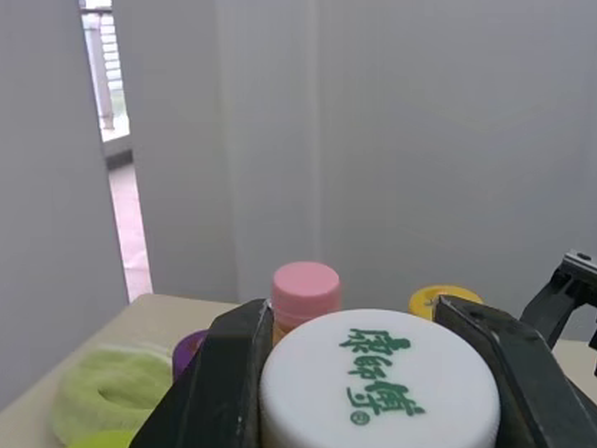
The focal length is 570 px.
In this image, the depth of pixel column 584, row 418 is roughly 2.5 in.
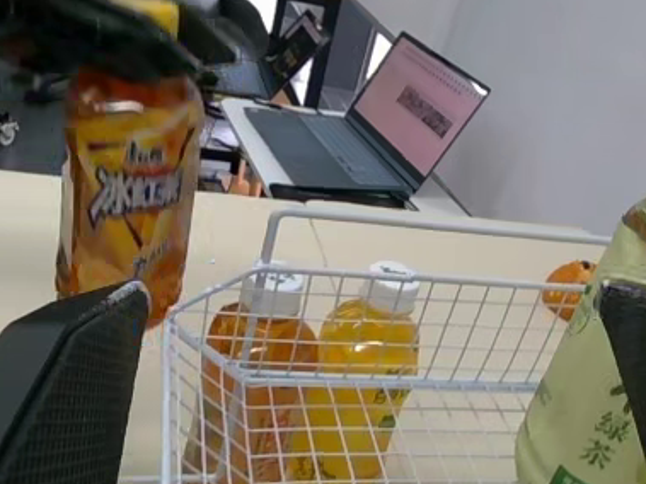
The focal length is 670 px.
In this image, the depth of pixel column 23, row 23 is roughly 11.2 in.
